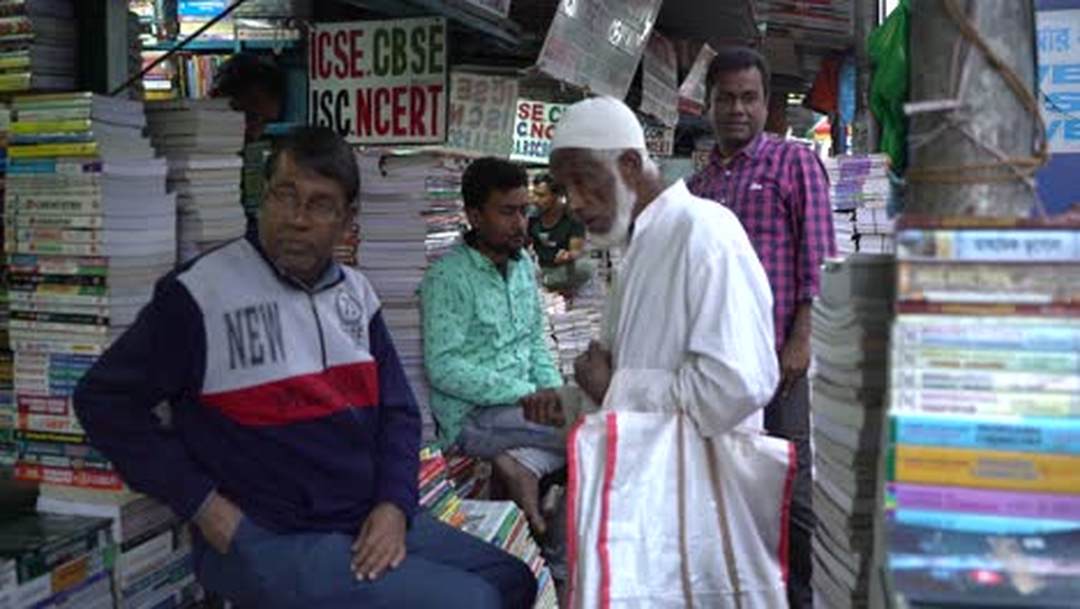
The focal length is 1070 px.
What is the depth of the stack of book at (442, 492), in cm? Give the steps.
Edge pixels: (427, 447), (457, 527)
Real size: about 29.5 cm
Size in the image = sqrt((457 - 427)^2 + (527 - 447)^2) = 85 px
Distance = focal length * real size / size in the image = 1070 * 29.5 / 85 = 371.4 cm
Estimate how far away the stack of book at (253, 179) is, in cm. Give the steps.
Edge pixels: (266, 137), (247, 222)
Real size: about 33.9 cm
Size in the image = sqrt((266 - 247)^2 + (222 - 137)^2) = 87 px
Distance = focal length * real size / size in the image = 1070 * 33.9 / 87 = 416.9 cm
